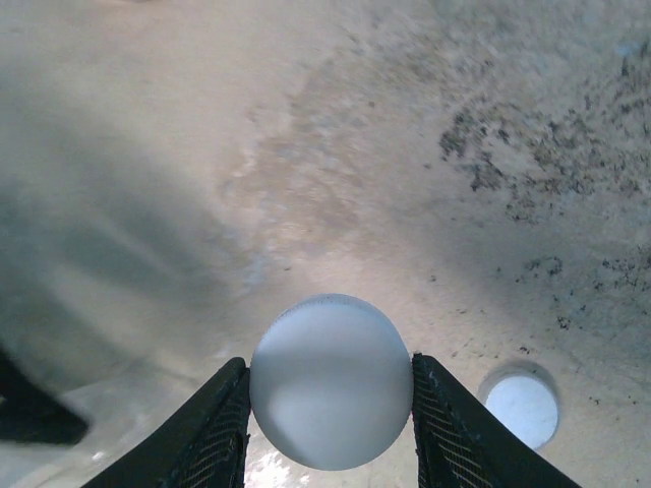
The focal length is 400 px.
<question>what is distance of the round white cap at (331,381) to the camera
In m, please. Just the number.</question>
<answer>0.089</answer>
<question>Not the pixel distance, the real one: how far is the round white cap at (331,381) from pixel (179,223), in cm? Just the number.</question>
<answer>17.4</answer>
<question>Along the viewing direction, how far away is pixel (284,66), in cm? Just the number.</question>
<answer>24.3</answer>
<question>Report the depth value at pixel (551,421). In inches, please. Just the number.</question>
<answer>7.9</answer>
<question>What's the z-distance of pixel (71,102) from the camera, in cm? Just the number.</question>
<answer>24.6</answer>
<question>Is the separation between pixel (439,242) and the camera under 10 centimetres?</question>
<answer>No</answer>
